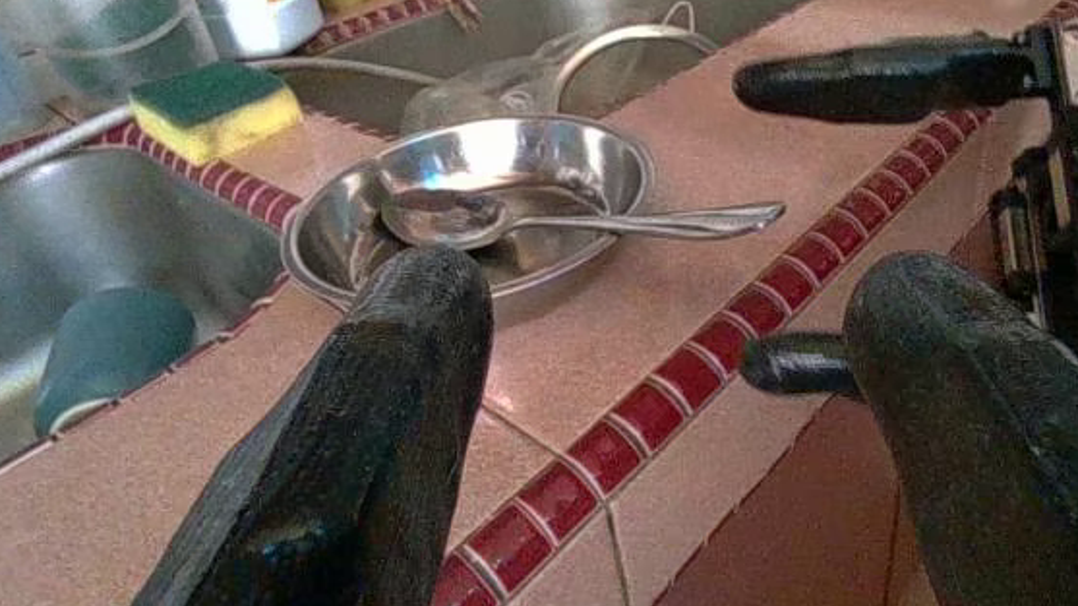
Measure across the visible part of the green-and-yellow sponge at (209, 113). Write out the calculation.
True size ≈ 9.6 cm
Edge pixels: (144, 131), (291, 91)
Size in pixels = sqrt((291 - 144)^2 + (131 - 91)^2) = 152 px
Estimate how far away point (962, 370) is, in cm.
7.7
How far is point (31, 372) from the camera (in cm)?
52.2
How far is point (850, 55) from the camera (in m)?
0.215
